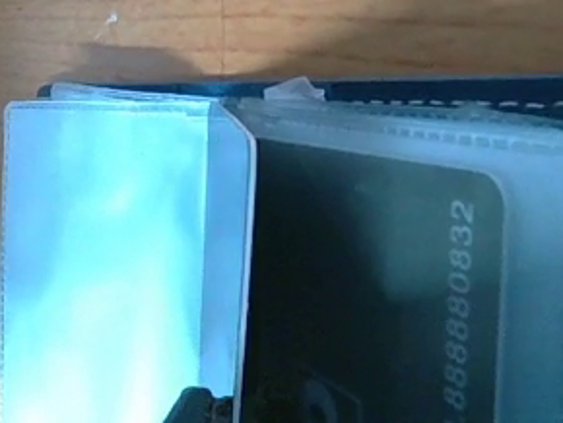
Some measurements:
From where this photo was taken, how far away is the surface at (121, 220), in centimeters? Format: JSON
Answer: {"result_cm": 11}
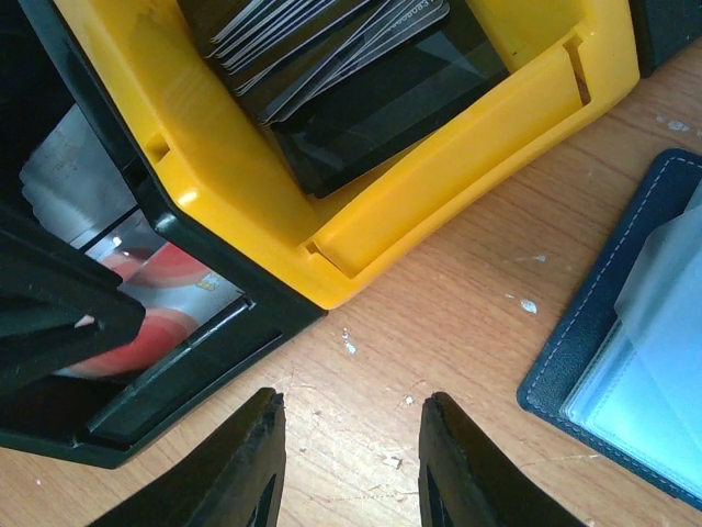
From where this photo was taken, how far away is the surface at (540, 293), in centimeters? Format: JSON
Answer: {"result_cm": 16}
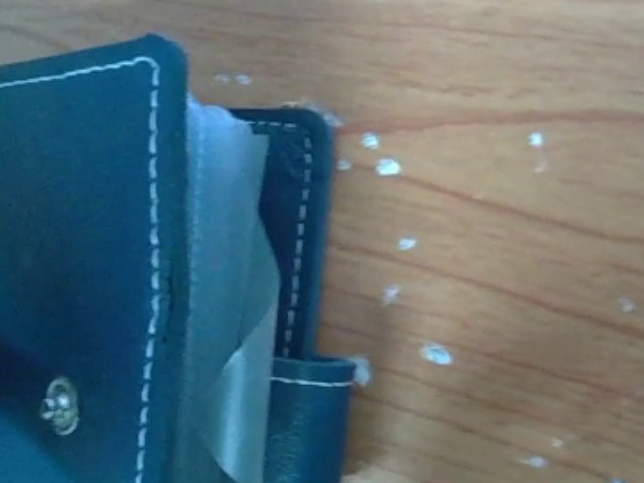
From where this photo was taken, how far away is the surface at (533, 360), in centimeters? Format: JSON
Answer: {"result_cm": 10}
